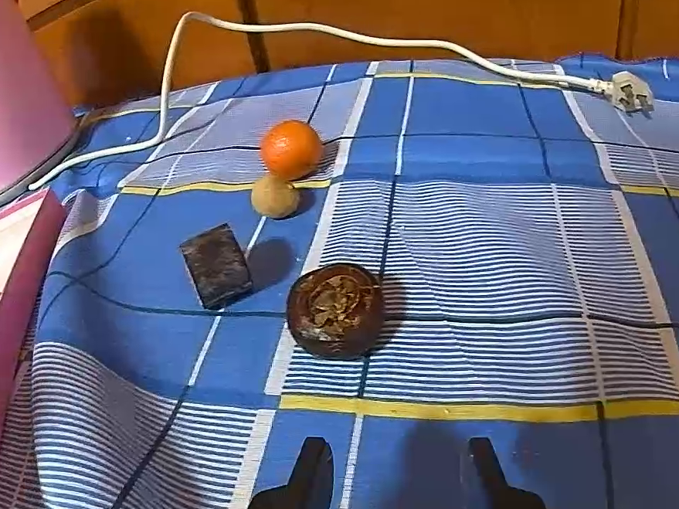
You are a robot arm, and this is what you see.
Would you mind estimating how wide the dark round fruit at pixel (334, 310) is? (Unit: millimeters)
~41 millimeters
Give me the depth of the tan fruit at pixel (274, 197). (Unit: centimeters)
~25.6 centimeters
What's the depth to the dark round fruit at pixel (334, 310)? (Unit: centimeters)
~18.9 centimeters
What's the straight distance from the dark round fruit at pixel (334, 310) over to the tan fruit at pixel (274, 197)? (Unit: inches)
~4.1 inches
